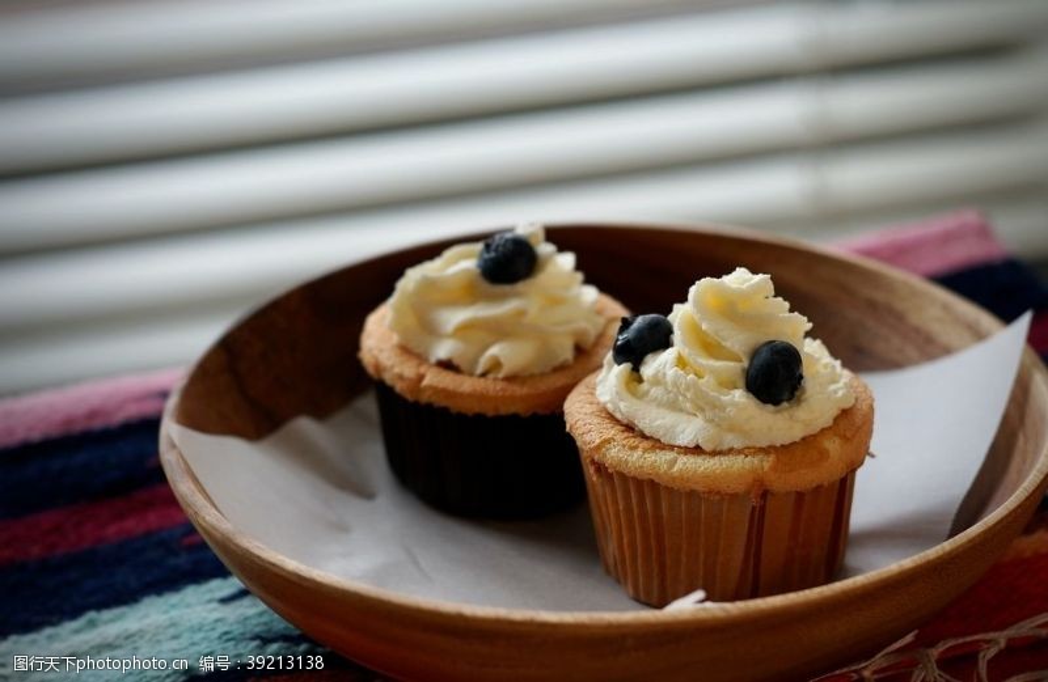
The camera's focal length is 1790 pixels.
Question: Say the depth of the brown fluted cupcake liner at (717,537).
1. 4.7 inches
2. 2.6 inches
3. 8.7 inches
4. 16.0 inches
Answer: 4.

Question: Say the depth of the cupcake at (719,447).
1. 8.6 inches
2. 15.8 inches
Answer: 2.

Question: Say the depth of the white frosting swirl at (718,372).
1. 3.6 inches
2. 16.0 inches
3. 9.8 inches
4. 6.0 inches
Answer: 2.

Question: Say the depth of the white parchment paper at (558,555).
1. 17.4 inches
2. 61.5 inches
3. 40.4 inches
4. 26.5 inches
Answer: 1.

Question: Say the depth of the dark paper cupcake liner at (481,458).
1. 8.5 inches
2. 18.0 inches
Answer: 2.

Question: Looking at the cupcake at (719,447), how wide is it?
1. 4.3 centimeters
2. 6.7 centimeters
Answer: 2.

